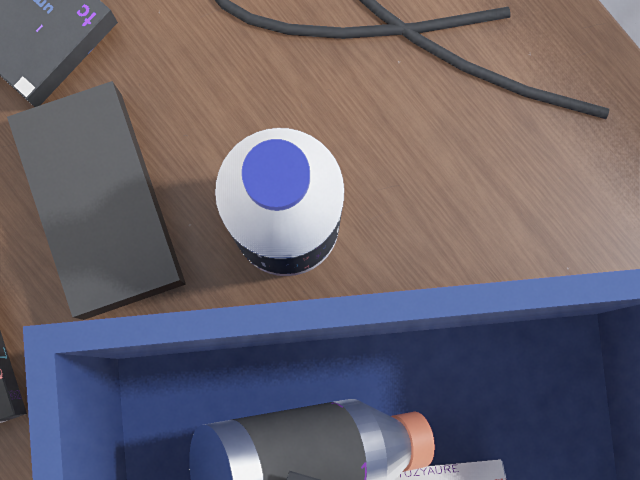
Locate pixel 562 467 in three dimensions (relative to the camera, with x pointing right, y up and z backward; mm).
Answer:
(137, -128, -683)

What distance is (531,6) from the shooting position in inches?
28.17

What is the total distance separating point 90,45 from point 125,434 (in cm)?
22.5

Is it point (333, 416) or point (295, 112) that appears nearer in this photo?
point (333, 416)

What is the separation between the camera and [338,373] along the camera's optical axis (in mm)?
688

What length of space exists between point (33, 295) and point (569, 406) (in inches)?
12.29

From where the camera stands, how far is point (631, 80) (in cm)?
71.1

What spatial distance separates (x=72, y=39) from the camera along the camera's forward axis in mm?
685

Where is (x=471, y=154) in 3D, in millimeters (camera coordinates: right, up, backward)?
(88, 50, -705)

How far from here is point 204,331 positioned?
524mm

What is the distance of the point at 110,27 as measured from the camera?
27.90 inches

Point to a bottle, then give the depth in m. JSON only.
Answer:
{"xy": [281, 200], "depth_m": 0.526}

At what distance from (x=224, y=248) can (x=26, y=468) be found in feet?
0.55

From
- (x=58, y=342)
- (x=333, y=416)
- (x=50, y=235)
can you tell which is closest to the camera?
(x=58, y=342)

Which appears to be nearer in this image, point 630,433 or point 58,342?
point 58,342

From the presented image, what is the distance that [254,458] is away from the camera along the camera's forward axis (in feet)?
1.89

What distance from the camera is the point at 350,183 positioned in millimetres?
703

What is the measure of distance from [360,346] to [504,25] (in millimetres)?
207
